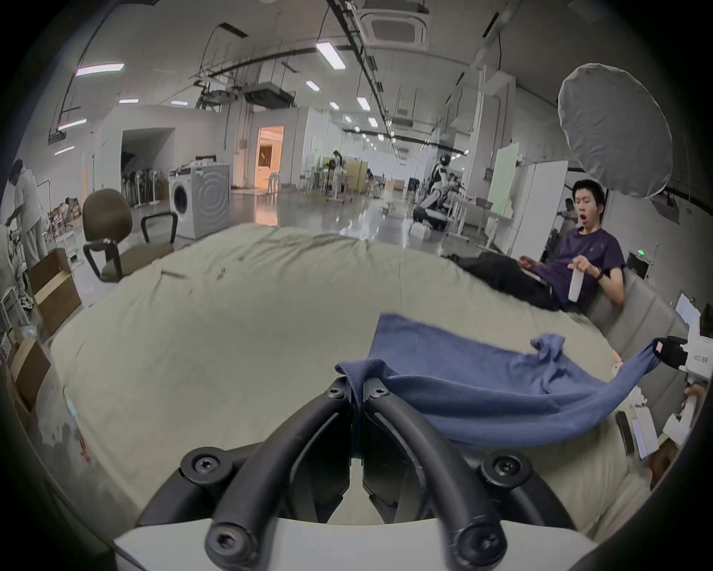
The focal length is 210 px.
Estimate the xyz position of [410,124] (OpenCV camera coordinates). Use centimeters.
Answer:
(180.9, -545.8, 563.3)

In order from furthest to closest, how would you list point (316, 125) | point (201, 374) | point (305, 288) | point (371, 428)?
point (316, 125) → point (305, 288) → point (201, 374) → point (371, 428)

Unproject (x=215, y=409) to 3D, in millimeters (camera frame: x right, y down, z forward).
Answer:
(-206, 179, 230)

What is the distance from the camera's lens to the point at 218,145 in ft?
16.566

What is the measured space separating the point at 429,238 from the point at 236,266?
314.3cm

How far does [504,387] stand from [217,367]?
21.05 inches

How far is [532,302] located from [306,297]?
88.7cm

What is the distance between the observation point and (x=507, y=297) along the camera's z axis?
707 millimetres

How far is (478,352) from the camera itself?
16.53 inches

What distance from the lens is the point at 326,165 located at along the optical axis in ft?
18.647

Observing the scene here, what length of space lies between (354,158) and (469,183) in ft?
12.202

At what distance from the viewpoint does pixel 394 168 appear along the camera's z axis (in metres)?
6.251

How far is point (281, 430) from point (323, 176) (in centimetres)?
675.1

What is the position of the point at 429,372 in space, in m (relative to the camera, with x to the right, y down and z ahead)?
(0.132, 0.156, 0.350)

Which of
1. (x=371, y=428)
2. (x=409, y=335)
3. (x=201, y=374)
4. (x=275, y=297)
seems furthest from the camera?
(x=275, y=297)

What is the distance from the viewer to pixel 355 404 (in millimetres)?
90

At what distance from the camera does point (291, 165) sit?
5960 millimetres

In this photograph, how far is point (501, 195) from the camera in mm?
3194

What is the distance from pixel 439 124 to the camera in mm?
5376

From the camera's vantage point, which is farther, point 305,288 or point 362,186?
point 362,186

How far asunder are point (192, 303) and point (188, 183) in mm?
2107

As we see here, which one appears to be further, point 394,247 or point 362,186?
point 362,186

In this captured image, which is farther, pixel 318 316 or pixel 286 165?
pixel 286 165
